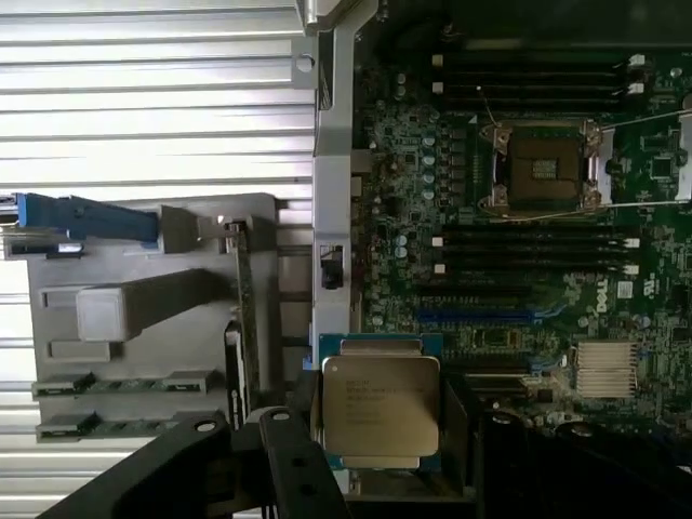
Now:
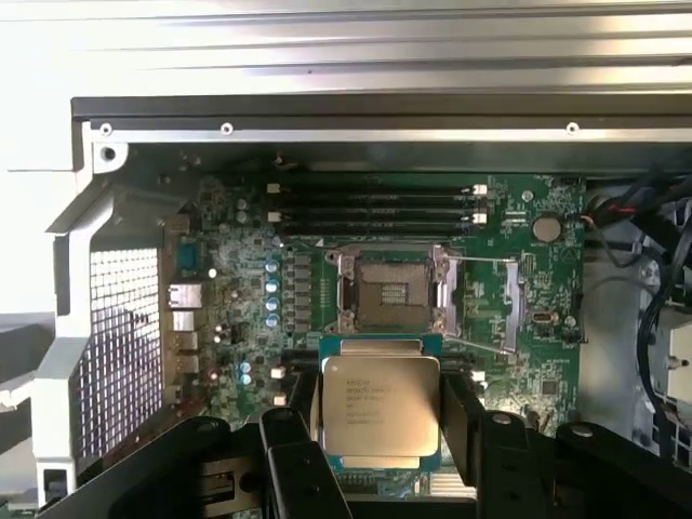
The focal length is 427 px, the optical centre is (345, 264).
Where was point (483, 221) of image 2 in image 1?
[640, 90]
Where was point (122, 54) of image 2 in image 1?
out of view
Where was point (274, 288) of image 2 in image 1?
[431, 161]
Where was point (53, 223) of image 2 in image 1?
[330, 11]
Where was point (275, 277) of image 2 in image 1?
[429, 153]
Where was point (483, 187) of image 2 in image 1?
[641, 57]
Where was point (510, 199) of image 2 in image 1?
[659, 76]
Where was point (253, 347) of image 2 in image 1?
[406, 223]
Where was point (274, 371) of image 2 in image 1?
[434, 240]
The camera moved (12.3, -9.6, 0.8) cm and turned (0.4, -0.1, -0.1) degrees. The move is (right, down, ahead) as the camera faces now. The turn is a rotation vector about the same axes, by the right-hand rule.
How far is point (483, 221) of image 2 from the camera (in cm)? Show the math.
In image 1: (640, 90)
Lens distortion: small
With the camera's turn undone = (640, 90) rotated by (-0.4, 0.1, 0.1) degrees = (641, 94)
Parallax in x = 641 - 483 = 158 px
Pixels from centre = 641 - 345 = 296 px
Depth = (focal length * move right - pixels from centre * move ahead) / parallax = (427 * 12.3 - 296 * 0.8) / 158 = (5252.1 - 236.8) / 158 = 5015.3 / 158 = 31.7 cm
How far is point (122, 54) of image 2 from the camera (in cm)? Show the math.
In image 1: out of view, so can't triangulate
Depth: about 16.9 cm
